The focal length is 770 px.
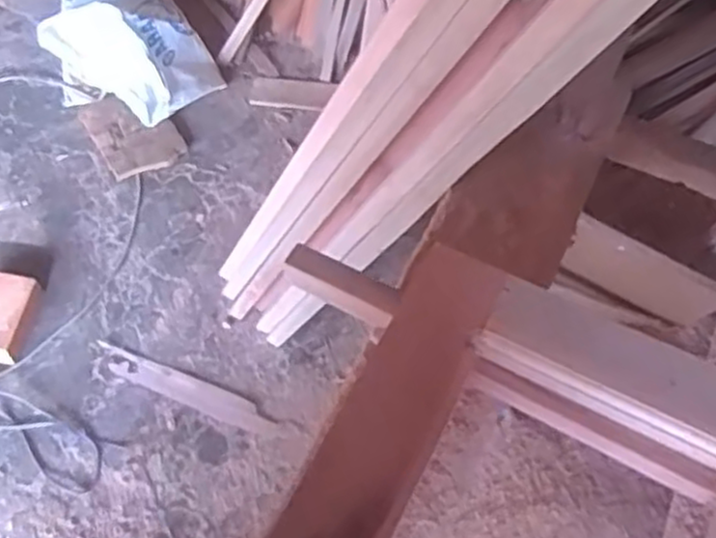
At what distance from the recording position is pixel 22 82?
173.3 cm

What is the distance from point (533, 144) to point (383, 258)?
0.843 feet

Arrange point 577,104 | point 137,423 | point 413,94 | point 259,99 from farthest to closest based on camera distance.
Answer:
point 259,99 → point 137,423 → point 577,104 → point 413,94

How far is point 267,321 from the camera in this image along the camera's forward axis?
1.48m

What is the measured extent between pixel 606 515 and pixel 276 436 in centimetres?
55.8

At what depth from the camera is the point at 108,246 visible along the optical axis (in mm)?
1556

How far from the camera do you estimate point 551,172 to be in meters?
0.87

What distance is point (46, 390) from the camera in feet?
4.57

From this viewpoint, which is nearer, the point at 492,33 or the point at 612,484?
the point at 492,33

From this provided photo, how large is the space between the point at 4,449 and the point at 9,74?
3.012 ft

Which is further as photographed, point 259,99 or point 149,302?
point 259,99

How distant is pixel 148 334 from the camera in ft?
4.82

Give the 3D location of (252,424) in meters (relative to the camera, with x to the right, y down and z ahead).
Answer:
(-0.195, 0.280, 1.414)

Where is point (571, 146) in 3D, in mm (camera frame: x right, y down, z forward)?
(240, -141, 887)

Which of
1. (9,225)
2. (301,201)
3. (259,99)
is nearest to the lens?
(301,201)

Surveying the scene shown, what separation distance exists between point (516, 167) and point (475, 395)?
280 millimetres

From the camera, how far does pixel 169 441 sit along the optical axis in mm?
1383

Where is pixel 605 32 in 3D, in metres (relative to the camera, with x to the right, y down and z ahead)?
(0.198, -0.192, 0.625)

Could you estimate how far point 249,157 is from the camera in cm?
170.3

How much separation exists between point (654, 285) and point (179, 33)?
3.695ft

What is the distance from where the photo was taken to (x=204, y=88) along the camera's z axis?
5.622 ft

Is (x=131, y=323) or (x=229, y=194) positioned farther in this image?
(x=229, y=194)

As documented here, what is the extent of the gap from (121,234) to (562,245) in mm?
1013
